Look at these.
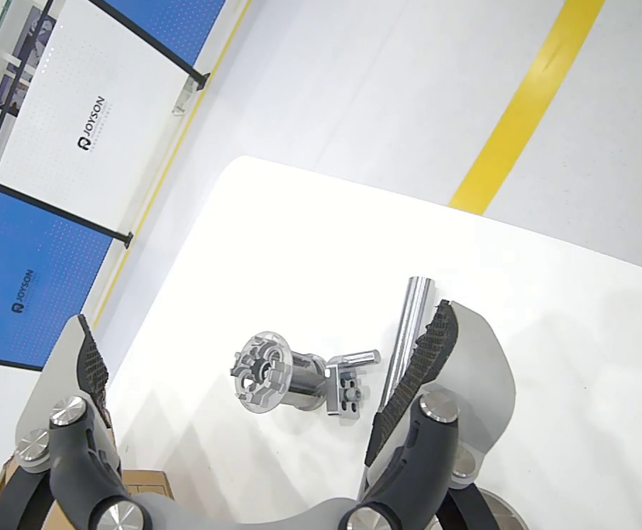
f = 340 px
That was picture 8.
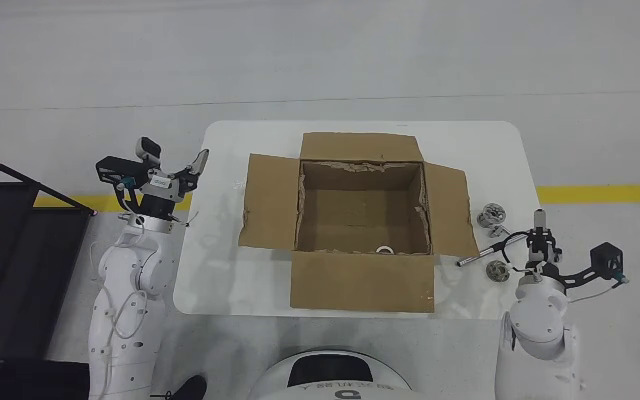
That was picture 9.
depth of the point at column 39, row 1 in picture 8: 2.0m.
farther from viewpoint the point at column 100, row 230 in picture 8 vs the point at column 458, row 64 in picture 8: The point at column 100, row 230 in picture 8.
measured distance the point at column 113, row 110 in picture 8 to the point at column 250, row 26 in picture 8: 1.1m.
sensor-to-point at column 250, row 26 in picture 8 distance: 2.3m.
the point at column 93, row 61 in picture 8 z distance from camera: 2.1m.
